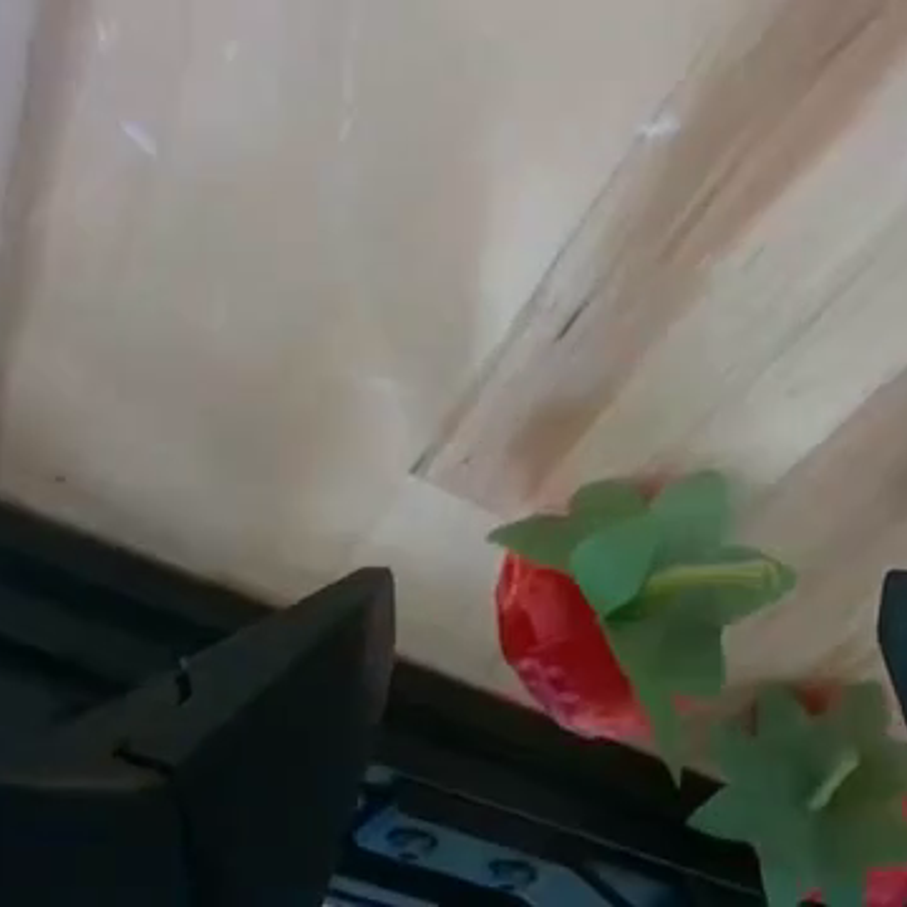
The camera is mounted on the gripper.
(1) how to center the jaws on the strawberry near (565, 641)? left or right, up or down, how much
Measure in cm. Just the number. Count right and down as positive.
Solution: (-1.0, 0.5)
